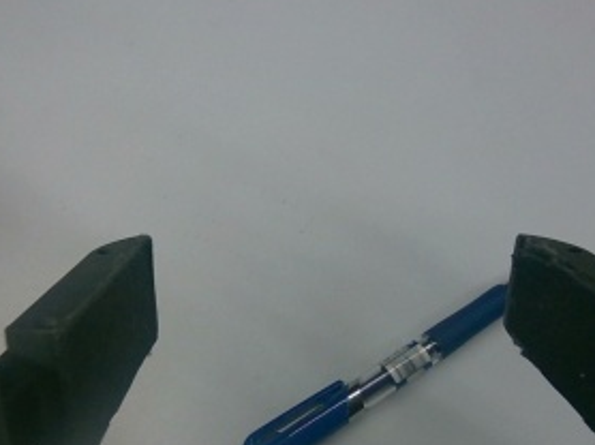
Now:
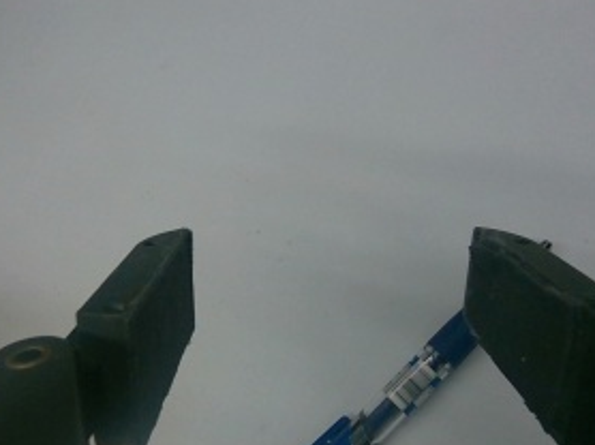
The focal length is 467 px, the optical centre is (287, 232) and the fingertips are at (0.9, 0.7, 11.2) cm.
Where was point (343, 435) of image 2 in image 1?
[338, 397]
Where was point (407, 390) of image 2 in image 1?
[405, 368]
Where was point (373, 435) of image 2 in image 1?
[367, 399]
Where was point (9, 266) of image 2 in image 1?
[11, 167]
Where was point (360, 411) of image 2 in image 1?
[356, 378]
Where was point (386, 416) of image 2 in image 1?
[381, 385]
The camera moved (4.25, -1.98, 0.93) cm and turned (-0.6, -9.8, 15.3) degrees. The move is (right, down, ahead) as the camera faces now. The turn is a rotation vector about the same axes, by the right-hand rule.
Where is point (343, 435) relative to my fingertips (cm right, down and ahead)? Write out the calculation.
In image 1: (338, 397)
Lens distortion: small
Corrected for the turn = (338, 397) rotated by (0.6, 9.8, -15.3) degrees = (463, 367)
Disparity in x = 463 - 343 = 120 px
Pixels from centre = 463 - 287 = 176 px
Depth = (focal length × move right - pixels from centre × move ahead) / disparity = (467 × 4.25 - 176 × 0.93) / 120 = (1984.75 - 163.68) / 120 = 1821.07 / 120 = 15.2 cm
Right of the camera = (x - centre x) × depth / focal length = (343 - 287) × 15.2 / 467 = 1.8 cm
Down from the camera = (y - centre y) × depth / focal length = (435 - 232) × 15.2 / 467 = 6.6 cm
From the fingertips = (right, down, depth) - fingertips = (1.8, 6.6, 15.2) - (0.9, 0.7, 11.2) = (0.9, 5.9, 4.0) cm
Is that point where the fingertips would close? no
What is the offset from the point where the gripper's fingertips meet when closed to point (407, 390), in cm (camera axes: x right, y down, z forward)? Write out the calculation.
In image 1: (405, 368)
Lens distortion: small
Corrected for the turn = (405, 368) rotated by (0.6, 9.8, -15.3) degrees = (528, 322)
Disparity in x = 528 - 407 = 121 px
Pixels from centre = 528 - 287 = 241 px
Depth = (focal length × move right - pixels from centre × move ahead) / disparity = (467 × 4.25 - 241 × 0.93) / 121 = (1984.75 - 224.13) / 121 = 1760.62 / 121 = 14.6 cm
Right of the camera = (x - centre x) × depth / focal length = (407 - 287) × 14.6 / 467 = 3.8 cm
Down from the camera = (y - centre y) × depth / focal length = (390 - 232) × 14.6 / 467 = 4.9 cm
From the fingertips = (right, down, depth) - fingertips = (3.8, 4.9, 14.6) - (0.9, 0.7, 11.2) = (2.9, 4.2, 3.4) cm
Is that point where the fingertips would close? no
